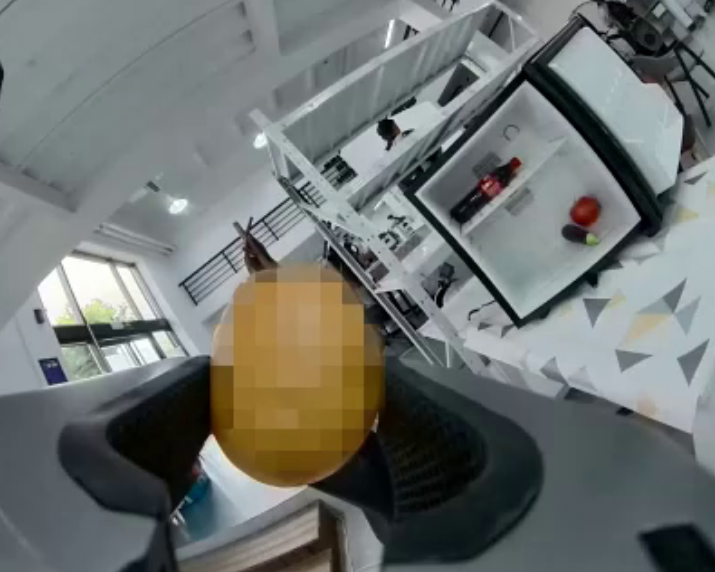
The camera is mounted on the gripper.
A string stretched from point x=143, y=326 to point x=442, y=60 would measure 609 centimetres.
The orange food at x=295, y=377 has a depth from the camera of 10 centimetres.
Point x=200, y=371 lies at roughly 10 centimetres from the camera.
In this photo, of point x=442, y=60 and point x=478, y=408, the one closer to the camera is point x=478, y=408.
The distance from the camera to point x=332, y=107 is 115 centimetres.
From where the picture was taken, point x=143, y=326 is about 437 centimetres away.
